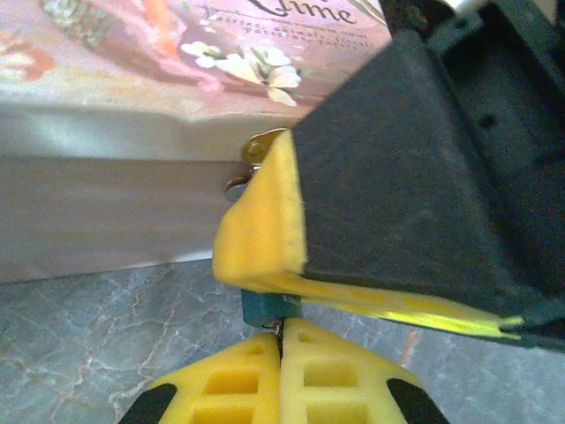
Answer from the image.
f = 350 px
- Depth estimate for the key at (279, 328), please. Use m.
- Approximately 0.092 m
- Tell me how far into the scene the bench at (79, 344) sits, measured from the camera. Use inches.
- Approximately 4.8 in
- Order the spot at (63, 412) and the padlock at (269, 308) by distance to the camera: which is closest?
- The padlock at (269, 308)
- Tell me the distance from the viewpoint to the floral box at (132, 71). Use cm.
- Approximately 8.5 cm
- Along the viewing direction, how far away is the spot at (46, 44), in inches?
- Approximately 3.1 in
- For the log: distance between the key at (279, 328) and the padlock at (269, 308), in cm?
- Approximately 0.8 cm
